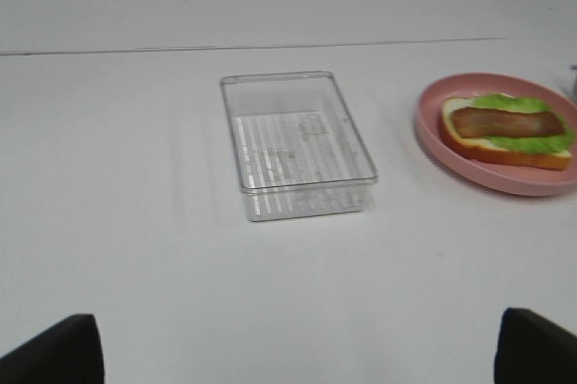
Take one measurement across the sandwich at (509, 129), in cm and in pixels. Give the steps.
Real span ≈ 14.7 cm
Opposite edges: (442, 122), (575, 136)
Apparent span = sqrt((575 - 442)^2 + (136 - 122)^2) = 134 px
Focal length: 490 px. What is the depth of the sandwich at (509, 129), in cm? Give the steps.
Distance = focal length * real span / apparent span = 490 * 14.7 / 134 = 53.8 cm
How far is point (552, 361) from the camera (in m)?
0.099
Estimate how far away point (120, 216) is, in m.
0.472
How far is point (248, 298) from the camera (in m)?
0.418
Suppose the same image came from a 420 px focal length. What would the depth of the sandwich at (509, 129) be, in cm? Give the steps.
Distance = focal length * real span / apparent span = 420 * 14.7 / 134 = 46.1 cm
